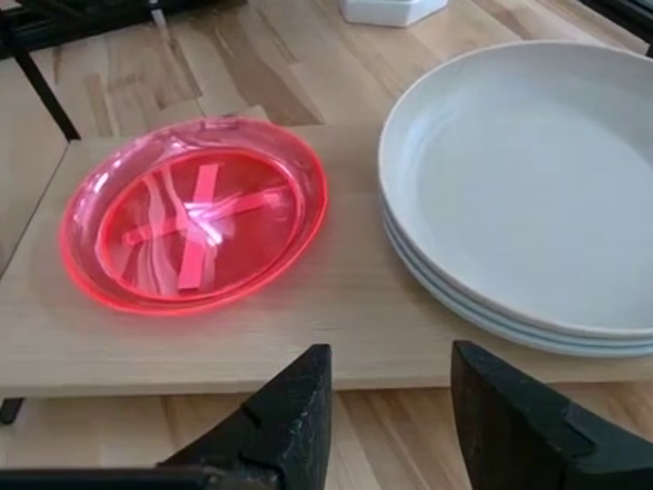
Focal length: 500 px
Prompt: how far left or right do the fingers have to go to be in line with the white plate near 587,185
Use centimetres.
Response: 12.7 cm to the right

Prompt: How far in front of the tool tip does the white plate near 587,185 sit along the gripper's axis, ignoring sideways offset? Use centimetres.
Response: Roughly 18.6 cm

